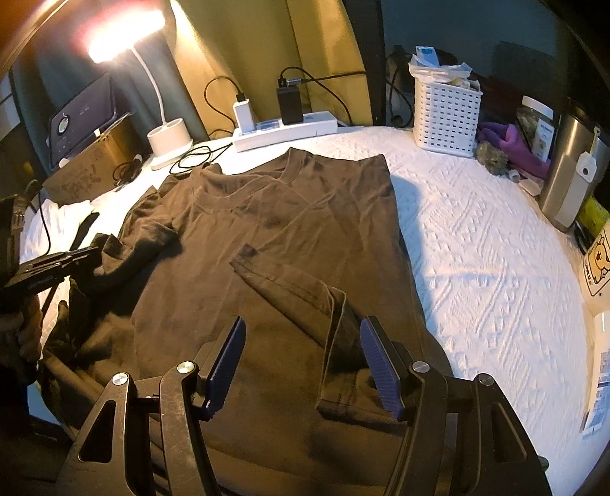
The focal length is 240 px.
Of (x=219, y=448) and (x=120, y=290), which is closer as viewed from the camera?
(x=219, y=448)

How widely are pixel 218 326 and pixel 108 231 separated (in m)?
0.315

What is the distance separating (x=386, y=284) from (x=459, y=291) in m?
0.067

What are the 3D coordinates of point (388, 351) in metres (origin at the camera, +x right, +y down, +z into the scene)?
(0.032, 0.035, 0.082)

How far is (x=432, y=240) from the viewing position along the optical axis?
7.72 inches

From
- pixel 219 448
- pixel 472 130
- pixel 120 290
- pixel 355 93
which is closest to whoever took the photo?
pixel 219 448

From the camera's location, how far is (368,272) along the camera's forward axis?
17.3 cm

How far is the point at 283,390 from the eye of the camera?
0.453 ft

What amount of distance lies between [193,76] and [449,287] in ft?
1.697

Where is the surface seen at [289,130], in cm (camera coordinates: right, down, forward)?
(-2.4, -22.3, 35.5)

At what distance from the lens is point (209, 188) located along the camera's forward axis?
28.9 centimetres

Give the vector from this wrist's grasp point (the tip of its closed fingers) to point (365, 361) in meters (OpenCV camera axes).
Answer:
(0.037, 0.024, 0.001)

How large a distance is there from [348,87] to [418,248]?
31.2 centimetres

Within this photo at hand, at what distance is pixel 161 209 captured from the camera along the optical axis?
0.951 feet

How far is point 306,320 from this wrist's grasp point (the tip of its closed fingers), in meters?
0.035

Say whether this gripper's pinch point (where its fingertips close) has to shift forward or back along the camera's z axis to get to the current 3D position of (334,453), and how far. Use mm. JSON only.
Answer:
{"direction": "back", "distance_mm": 24}

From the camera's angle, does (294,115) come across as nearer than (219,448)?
No

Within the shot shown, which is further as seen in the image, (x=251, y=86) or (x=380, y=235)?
(x=251, y=86)

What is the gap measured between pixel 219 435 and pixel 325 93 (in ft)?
1.575

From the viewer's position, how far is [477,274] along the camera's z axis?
0.165 meters

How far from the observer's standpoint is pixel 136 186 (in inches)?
14.77

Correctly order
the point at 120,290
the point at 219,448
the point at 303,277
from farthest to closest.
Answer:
the point at 120,290 > the point at 303,277 > the point at 219,448

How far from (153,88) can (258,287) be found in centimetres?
49.1

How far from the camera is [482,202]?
216 mm

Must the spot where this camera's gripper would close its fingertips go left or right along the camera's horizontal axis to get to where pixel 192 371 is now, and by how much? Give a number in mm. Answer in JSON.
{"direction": "left", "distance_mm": 37}

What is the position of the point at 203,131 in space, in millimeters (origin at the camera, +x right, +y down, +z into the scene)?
(-226, -294, 436)

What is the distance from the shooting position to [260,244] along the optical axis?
22.0cm
